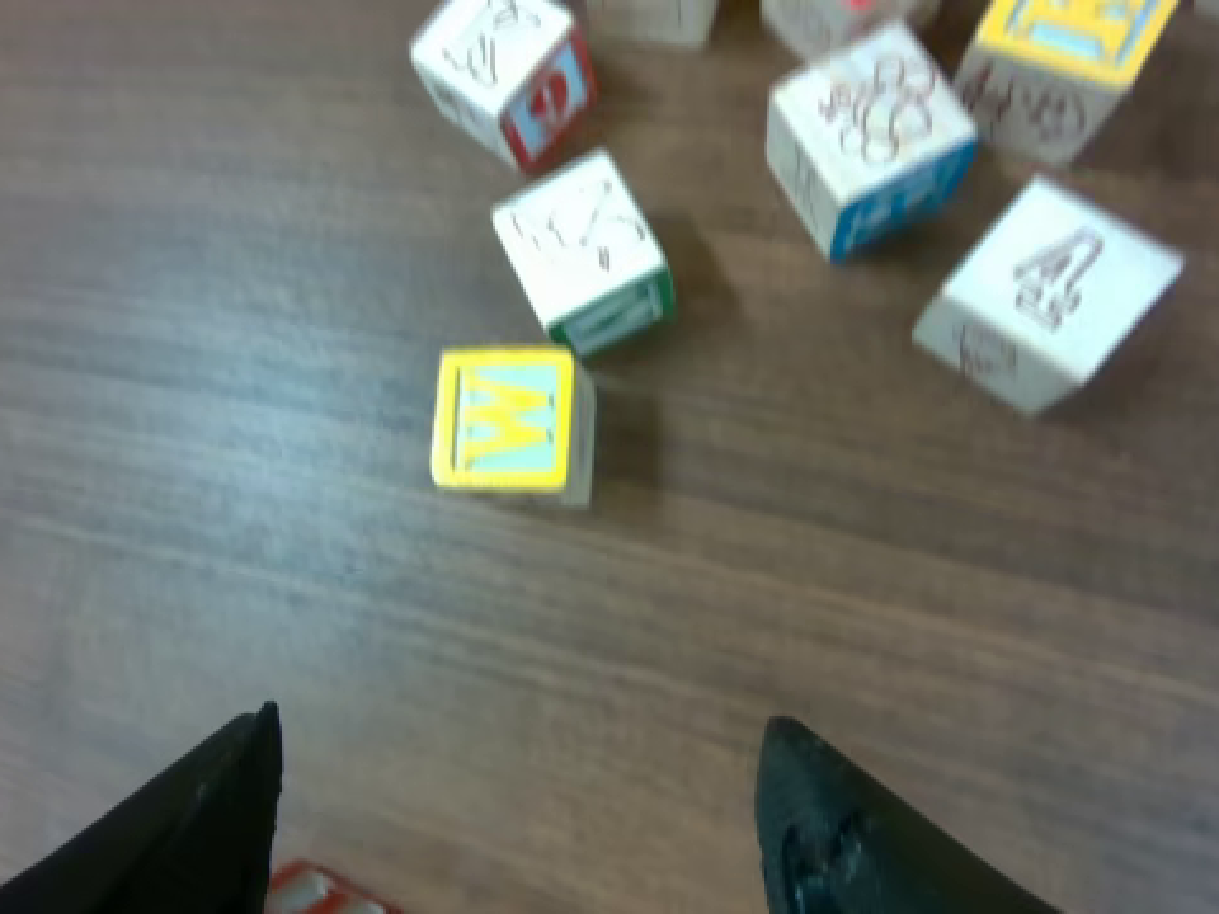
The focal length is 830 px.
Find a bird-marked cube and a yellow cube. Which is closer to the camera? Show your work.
Bird-marked cube: pixel (1065, 275), depth ~ 15.3 cm
Yellow cube: pixel (511, 443), depth ~ 17.4 cm
Compare the depths: 15.3 < 17.4
Closer to the camera: bird-marked cube
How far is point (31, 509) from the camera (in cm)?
23.8
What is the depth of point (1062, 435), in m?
0.18
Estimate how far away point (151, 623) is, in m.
0.22
